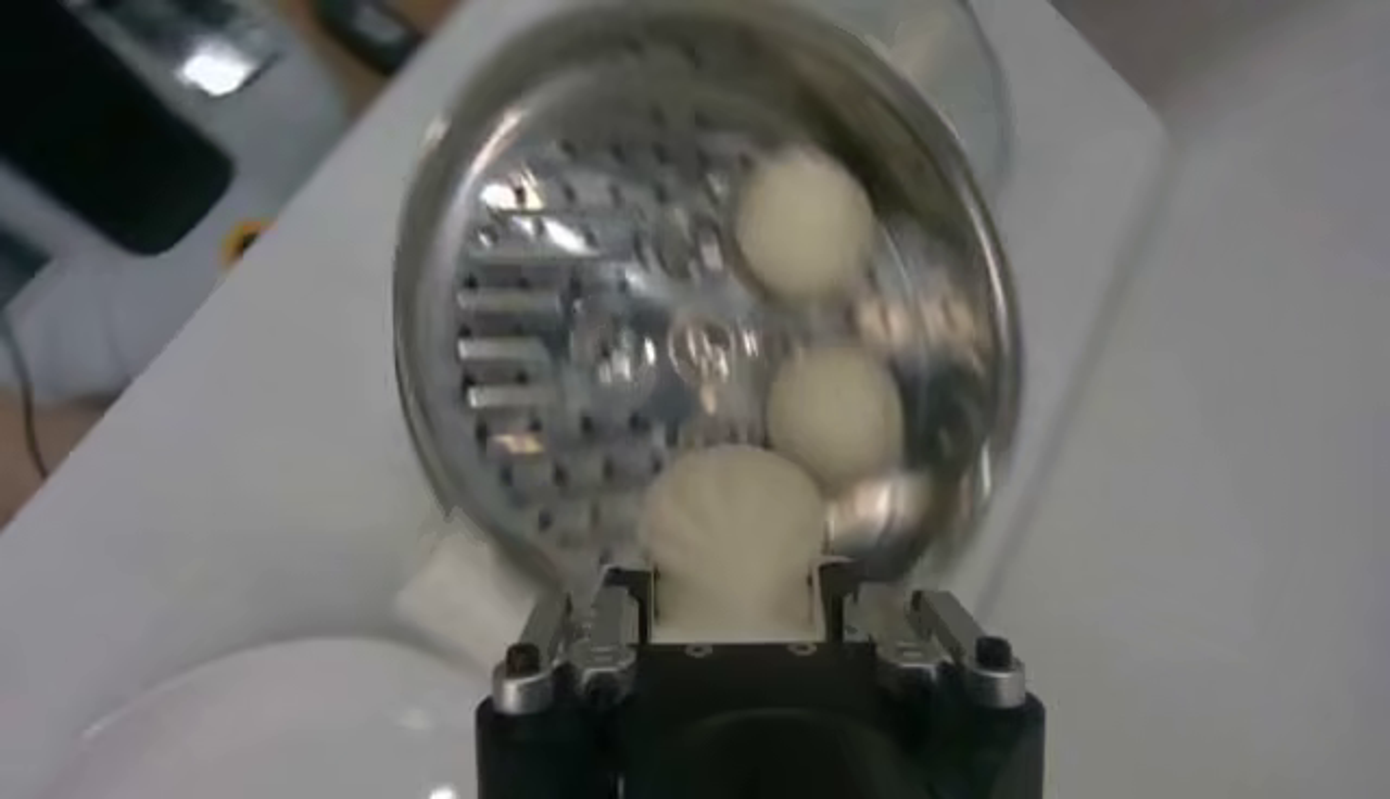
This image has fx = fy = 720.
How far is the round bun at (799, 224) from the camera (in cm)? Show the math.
Real size: about 7.1 cm
Edges: (737, 224), (874, 224)
Size in pixels = 874 - 737 = 137 px
Depth = focal length * real size / size in pixels = 720 * 7.1 / 137 = 37.3 cm
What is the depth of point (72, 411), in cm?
99.8
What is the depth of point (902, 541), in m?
0.346
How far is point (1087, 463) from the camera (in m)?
0.636
